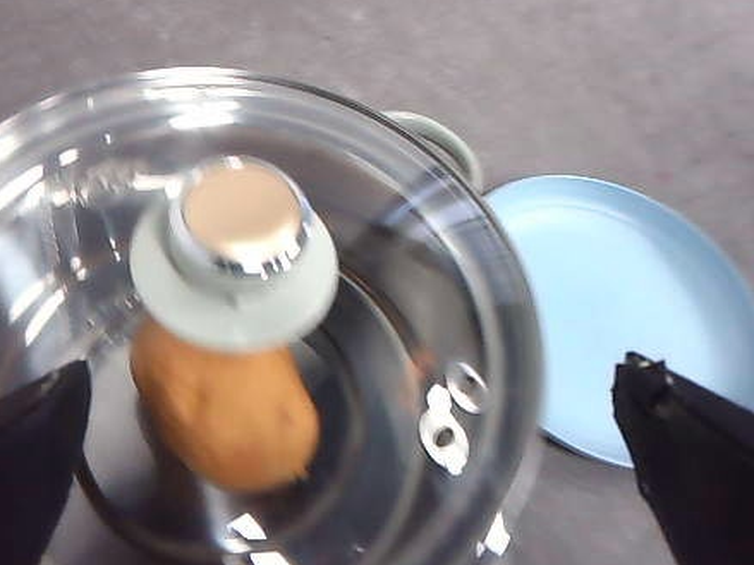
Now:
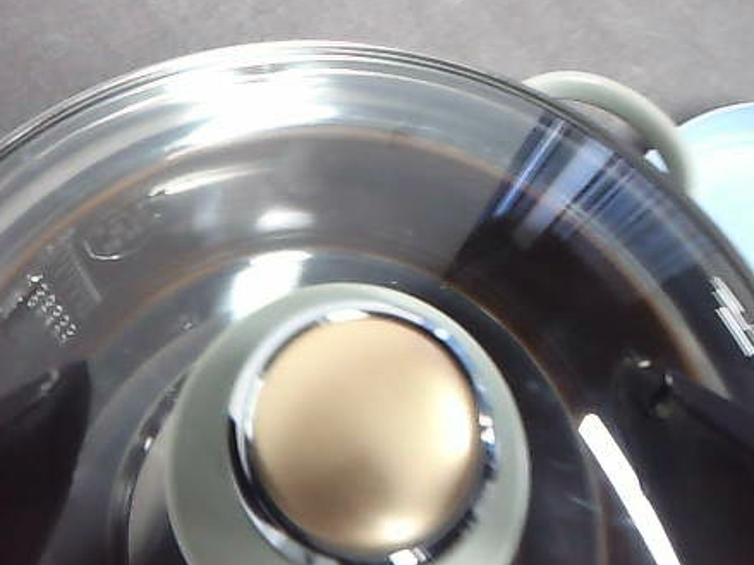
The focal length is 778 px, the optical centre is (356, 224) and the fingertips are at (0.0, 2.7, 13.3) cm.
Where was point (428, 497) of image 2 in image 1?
[272, 234]
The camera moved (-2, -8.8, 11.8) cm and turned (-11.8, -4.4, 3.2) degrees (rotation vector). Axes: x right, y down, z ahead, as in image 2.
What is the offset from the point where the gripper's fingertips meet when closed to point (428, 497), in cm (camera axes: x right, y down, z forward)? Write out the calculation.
Match in image 1: (272, 234)
Lens distortion: small
Corrected for the turn = (272, 234) rotated by (11.8, 4.4, -3.2) degrees = (327, 75)
Parallax in y = 75 - 497 = -422 px
Pixels from centre = 75 - 224 = -149 px
Depth = (focal length * move down - pixels from centre * move ahead) / parallax = (778 * (-8.8) - (-149) * 11.8) / (-422) = (-6846.4 - (-1758.2)) / (-422) = -5088.2 / (-422) = 12.1 cm
Right of the camera = (x - centre x) * depth / focal length = (428 - 356) * 12.1 / 778 = 1.1 cm
Down from the camera = (y - centre y) * depth / focal length = (497 - 224) * 12.1 / 778 = 4.2 cm
Offset = (right, down, depth) - fingertips = (1.1, 4.2, 12.1) - (0.0, 2.7, 13.3) = (1.1, 1.5, -1.2) cm
If I closed now, would that point be between the fingertips? maybe
